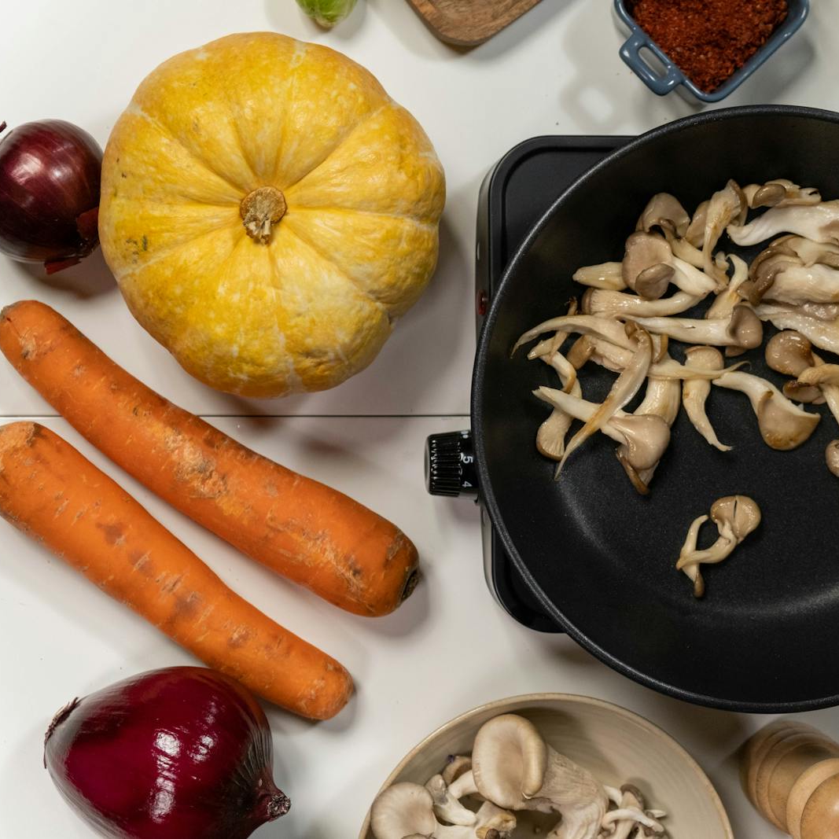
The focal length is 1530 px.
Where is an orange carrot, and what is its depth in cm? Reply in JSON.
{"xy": [214, 471], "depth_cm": 77.2}
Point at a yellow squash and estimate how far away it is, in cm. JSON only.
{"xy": [268, 211], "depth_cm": 68.8}
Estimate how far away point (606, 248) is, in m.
0.752
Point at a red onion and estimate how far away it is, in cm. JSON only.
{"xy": [38, 193], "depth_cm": 73.7}
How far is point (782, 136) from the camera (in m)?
0.718
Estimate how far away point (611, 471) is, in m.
0.756
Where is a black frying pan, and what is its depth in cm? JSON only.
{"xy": [799, 543], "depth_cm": 75.3}
